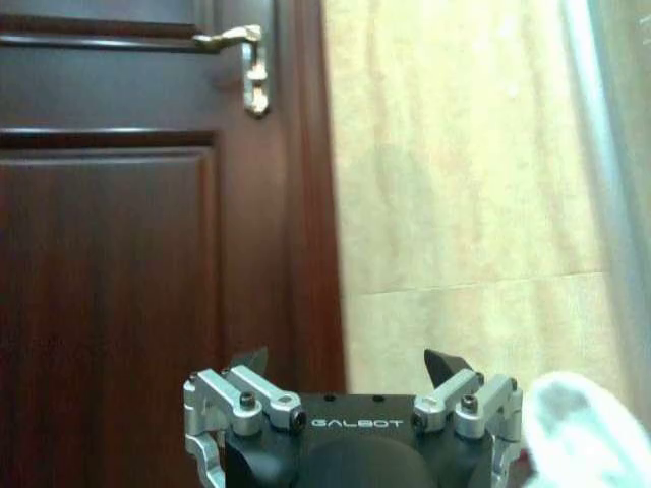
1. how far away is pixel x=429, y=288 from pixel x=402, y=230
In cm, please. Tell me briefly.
Straight-line distance, pixel x=402, y=230 to pixel x=429, y=288: 8.7 centimeters.
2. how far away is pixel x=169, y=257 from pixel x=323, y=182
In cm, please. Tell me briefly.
Straight-line distance, pixel x=323, y=182 to pixel x=169, y=257: 30.5 centimeters.
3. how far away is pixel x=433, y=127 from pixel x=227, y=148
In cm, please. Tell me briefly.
Straight-line distance, pixel x=227, y=148 to pixel x=433, y=127: 39.9 centimeters.
